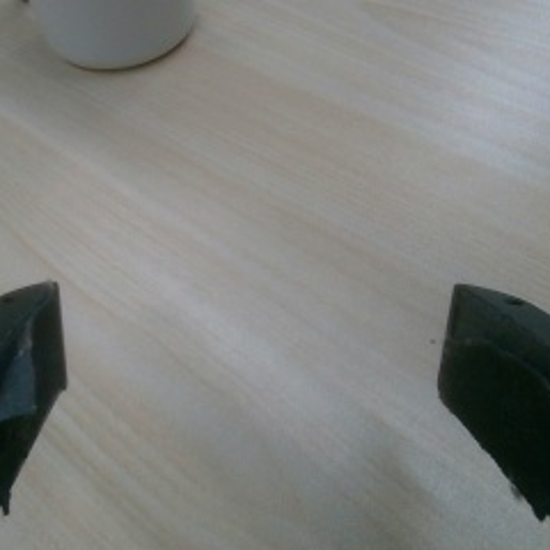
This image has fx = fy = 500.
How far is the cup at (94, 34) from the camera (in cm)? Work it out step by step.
True size ≈ 6.1 cm
Edge pixels: (44, 34), (186, 34)
Apparent size = 186 − 44 = 142 px
Depth = focal length × true size ÷ apparent size = 500 × 6.1 ÷ 142 = 21.5 cm
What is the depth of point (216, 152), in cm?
18.7
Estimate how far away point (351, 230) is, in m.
0.162
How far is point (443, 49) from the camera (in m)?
0.205
